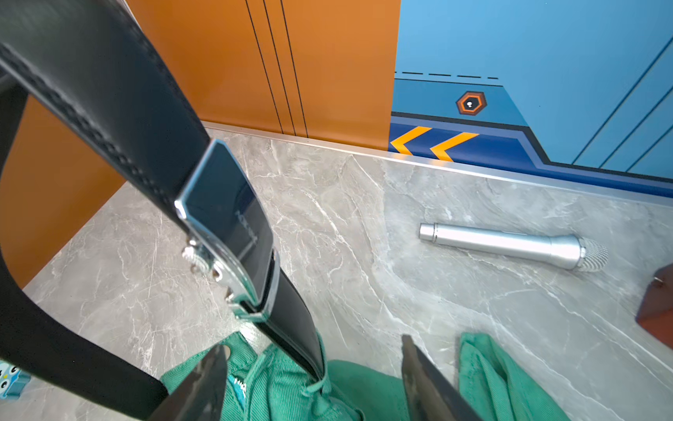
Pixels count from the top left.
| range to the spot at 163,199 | 7.7 cm. |
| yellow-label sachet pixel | Yellow-label sachet not visible. |
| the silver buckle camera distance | 9.8 cm. |
